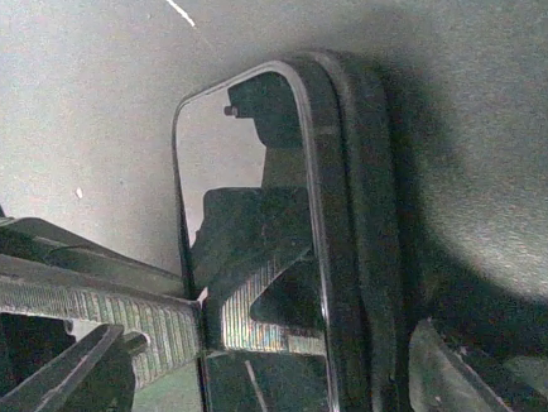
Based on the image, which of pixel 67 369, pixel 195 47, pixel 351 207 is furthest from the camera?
pixel 195 47

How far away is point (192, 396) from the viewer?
182 mm

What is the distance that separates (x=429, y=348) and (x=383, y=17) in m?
0.063

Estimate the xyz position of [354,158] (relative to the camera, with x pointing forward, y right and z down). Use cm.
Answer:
(9.2, 1.5, -0.9)

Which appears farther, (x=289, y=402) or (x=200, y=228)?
(x=200, y=228)

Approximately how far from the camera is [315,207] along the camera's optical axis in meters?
0.096

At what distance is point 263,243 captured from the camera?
116 mm

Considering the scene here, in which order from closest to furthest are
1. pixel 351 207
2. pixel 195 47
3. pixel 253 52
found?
pixel 351 207, pixel 253 52, pixel 195 47

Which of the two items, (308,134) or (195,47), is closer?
(308,134)

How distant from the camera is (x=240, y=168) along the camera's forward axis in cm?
12.3

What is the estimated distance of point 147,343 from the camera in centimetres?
13.8

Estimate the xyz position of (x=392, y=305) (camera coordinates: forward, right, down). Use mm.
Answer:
(95, 22, 19)

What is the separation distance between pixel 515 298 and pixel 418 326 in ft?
0.056

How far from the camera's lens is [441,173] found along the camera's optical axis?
93 mm

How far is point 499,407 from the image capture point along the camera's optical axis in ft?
0.209

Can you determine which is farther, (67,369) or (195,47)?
(195,47)

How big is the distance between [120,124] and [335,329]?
0.145 metres

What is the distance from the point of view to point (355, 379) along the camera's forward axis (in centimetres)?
9.5

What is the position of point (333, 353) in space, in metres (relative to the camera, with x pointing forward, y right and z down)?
(0.096, 0.011, 0.028)

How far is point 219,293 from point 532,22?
0.098 meters

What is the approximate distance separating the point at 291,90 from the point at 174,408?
147 mm

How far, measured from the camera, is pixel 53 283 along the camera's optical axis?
132 millimetres

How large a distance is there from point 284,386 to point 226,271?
34 mm
